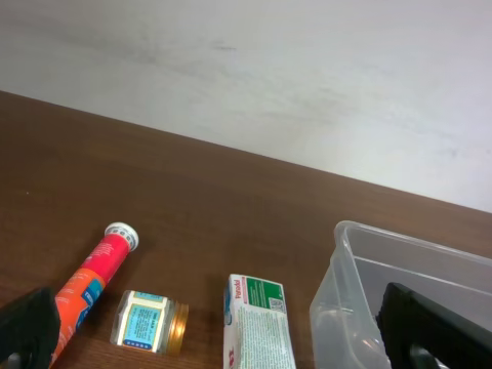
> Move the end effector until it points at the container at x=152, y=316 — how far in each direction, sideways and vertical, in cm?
5.0 centimetres left / 11.8 centimetres down
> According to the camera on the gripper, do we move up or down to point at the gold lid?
down
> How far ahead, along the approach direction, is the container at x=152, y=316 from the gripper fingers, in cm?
approximately 10.2 centimetres
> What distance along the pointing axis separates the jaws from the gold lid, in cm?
approximately 10.3 centimetres
